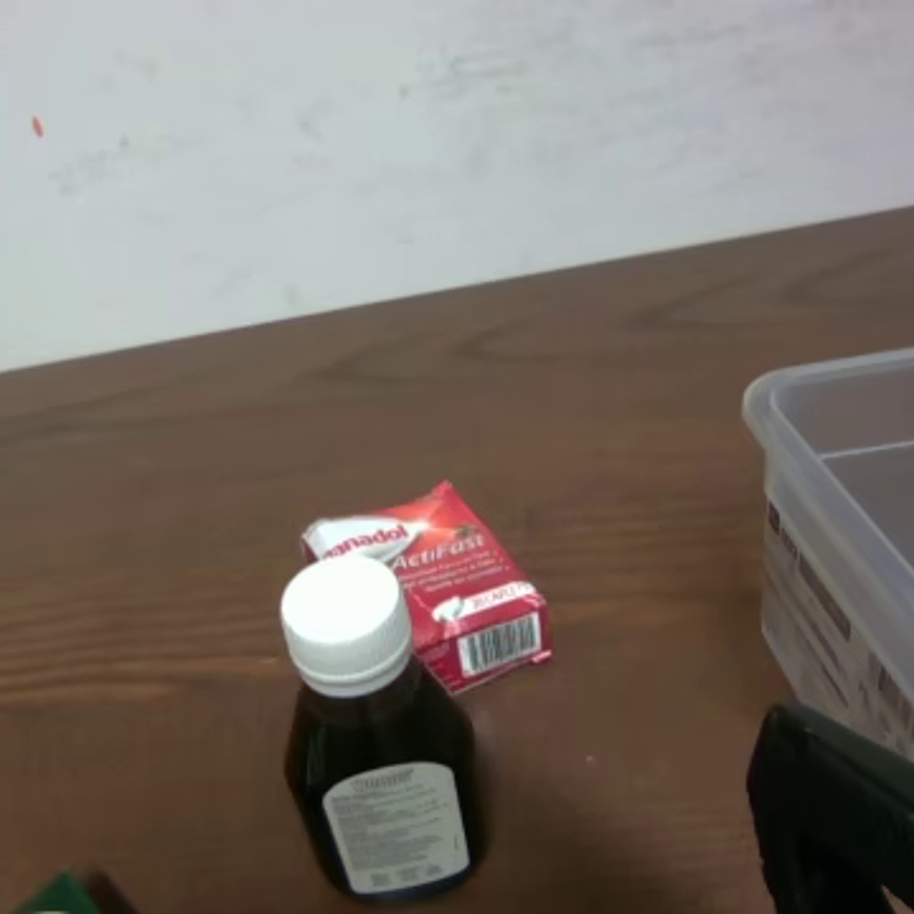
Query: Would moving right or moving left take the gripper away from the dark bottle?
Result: Left
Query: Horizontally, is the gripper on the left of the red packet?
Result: Yes
